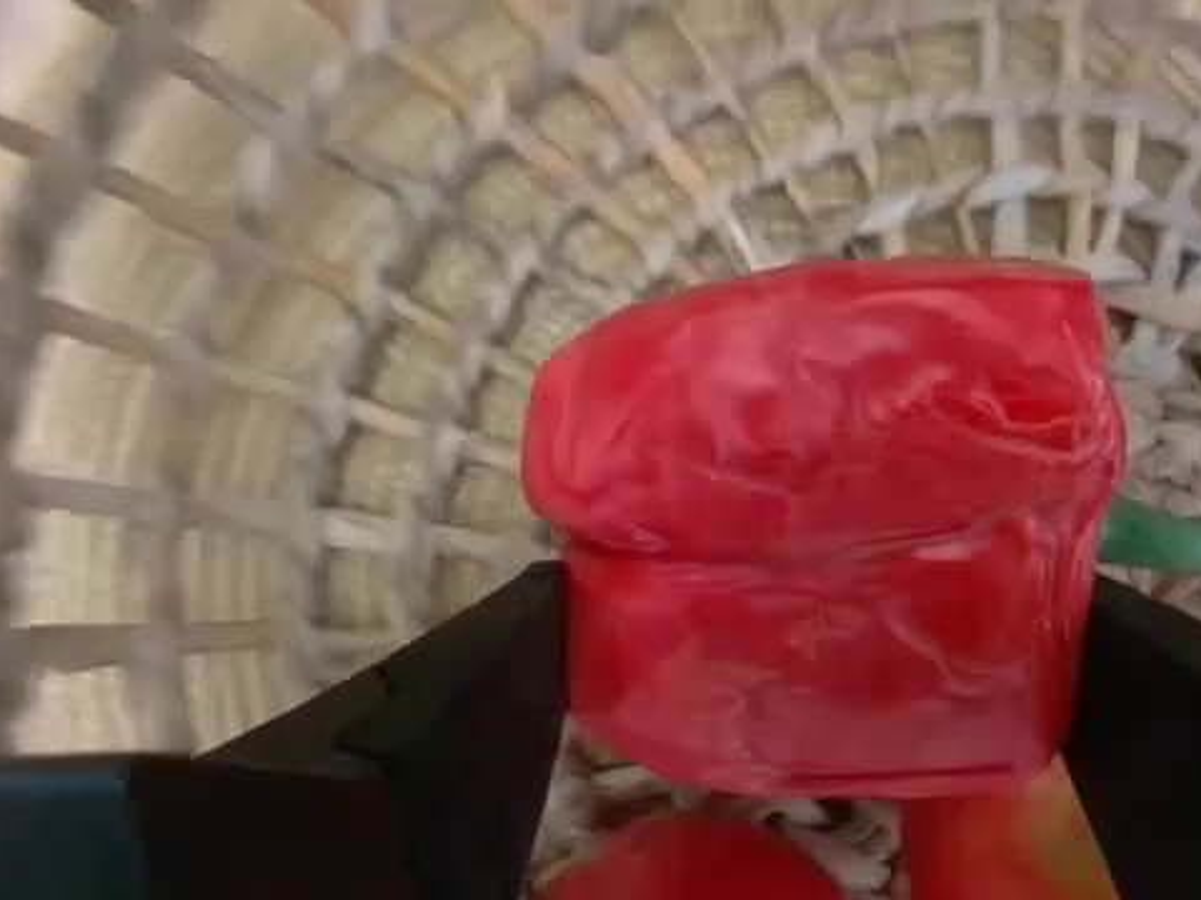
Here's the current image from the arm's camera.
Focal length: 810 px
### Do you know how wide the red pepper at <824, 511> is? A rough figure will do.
6 centimeters

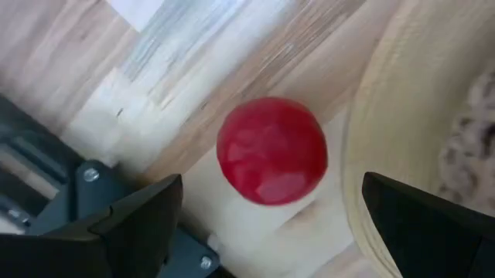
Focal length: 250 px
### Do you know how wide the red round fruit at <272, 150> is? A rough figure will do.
7 centimeters

